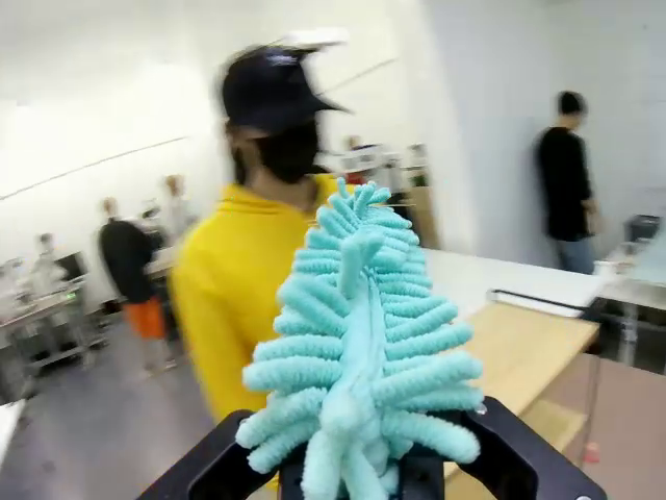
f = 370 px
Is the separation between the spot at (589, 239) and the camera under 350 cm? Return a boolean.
true

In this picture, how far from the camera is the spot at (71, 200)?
504 cm

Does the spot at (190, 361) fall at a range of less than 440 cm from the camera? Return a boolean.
true

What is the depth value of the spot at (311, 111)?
53 cm

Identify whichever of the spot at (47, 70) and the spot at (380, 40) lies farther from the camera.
the spot at (47, 70)

